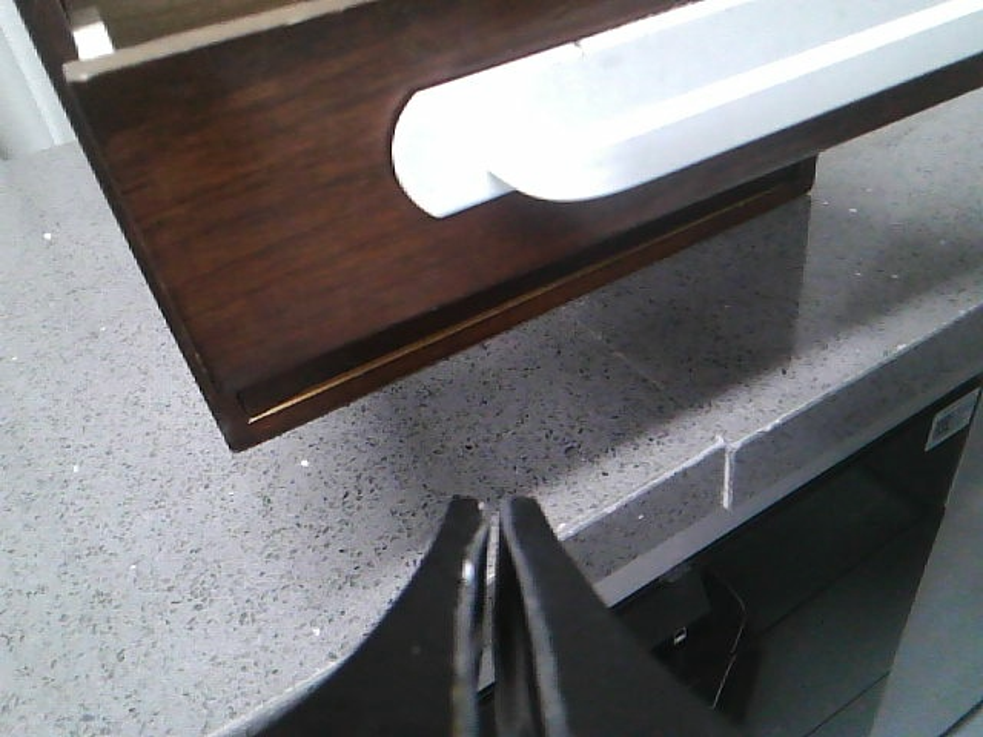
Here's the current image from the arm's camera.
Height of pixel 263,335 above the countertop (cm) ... 12.7
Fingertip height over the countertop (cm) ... 13.2
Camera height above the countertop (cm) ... 22.7
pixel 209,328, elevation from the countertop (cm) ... 13.5
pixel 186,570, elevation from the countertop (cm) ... 0.0
